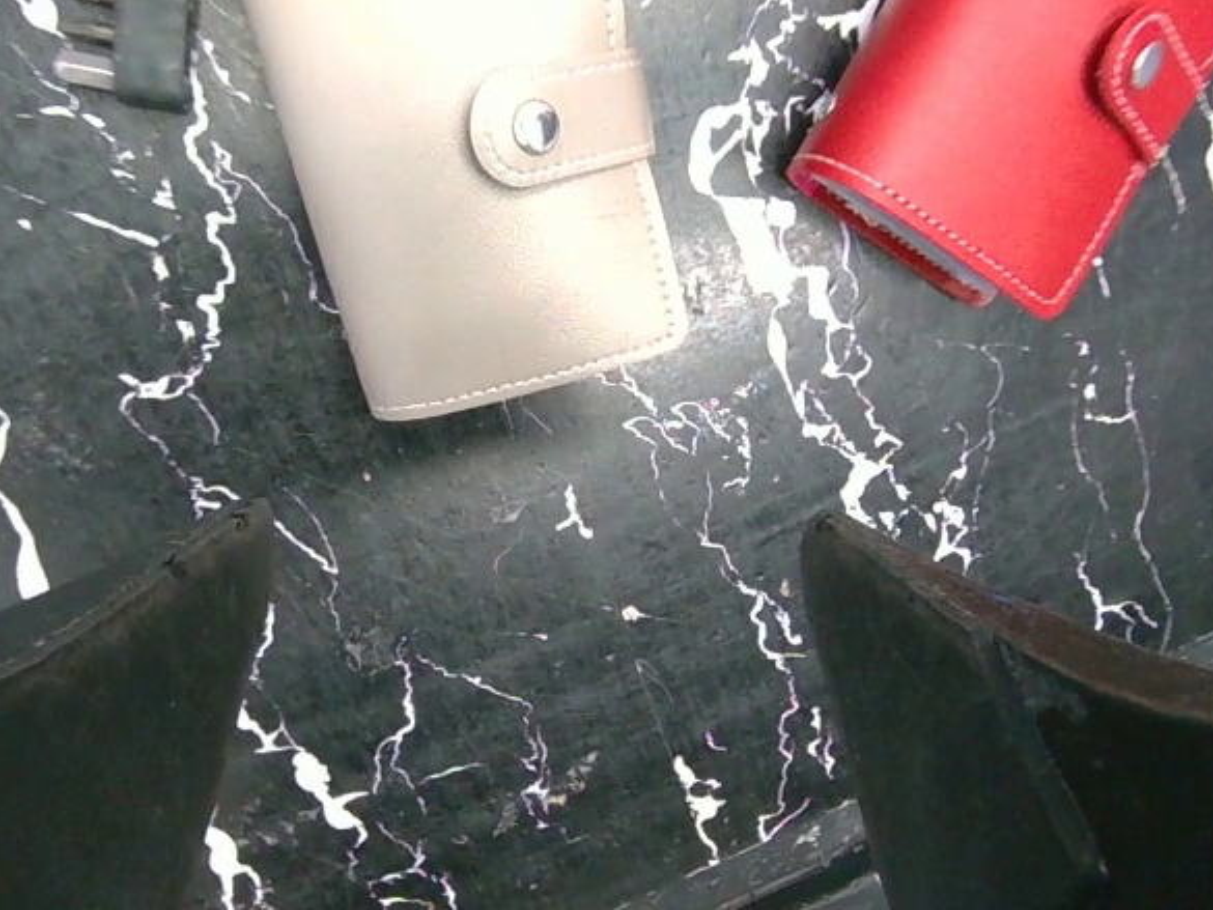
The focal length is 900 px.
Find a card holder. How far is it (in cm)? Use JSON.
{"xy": [438, 19], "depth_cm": 16.2}
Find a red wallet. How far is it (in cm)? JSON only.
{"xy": [1060, 19], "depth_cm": 18.5}
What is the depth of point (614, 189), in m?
0.18
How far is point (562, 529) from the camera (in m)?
0.23
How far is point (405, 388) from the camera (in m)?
0.19
